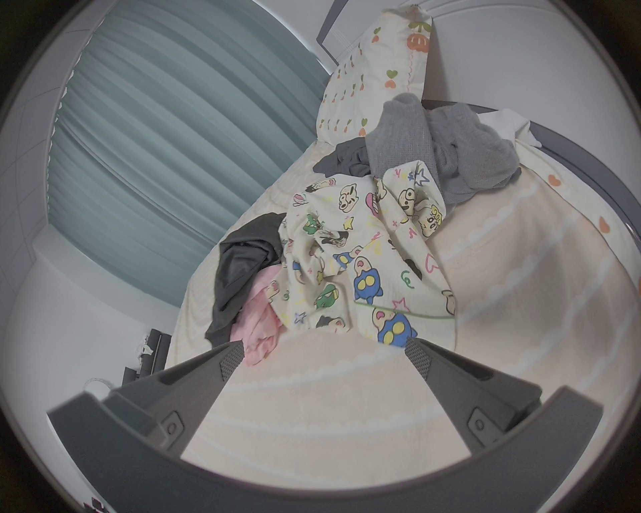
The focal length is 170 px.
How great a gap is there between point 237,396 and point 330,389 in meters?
0.251

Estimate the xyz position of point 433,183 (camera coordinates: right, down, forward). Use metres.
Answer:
(0.143, -0.092, 0.184)

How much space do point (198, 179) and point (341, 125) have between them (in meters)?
1.244

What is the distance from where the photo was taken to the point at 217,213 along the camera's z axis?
1.366 m

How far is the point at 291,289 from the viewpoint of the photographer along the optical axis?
27.7 centimetres

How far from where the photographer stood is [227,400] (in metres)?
0.301

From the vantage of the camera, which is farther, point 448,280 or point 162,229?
point 162,229

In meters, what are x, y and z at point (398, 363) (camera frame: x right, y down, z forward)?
(0.089, 0.120, 0.167)

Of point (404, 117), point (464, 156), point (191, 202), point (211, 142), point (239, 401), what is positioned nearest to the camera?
point (464, 156)

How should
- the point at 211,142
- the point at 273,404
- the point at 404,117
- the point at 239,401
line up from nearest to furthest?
the point at 404,117 → the point at 273,404 → the point at 239,401 → the point at 211,142

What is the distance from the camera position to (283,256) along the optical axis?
1.118 ft

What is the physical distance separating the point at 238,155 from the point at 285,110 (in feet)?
1.537

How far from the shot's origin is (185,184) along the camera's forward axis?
1.117m

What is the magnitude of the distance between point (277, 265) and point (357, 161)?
28.1 centimetres

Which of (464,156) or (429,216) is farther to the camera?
(429,216)

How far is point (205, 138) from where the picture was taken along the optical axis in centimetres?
93.7

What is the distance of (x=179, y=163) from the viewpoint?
0.993m

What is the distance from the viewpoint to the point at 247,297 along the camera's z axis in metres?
0.293

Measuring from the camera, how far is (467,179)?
18.0 cm

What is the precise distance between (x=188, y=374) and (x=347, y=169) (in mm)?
423

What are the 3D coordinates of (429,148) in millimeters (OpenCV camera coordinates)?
(142, -141, 179)

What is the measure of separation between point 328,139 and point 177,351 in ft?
4.364

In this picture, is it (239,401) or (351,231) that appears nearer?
(351,231)
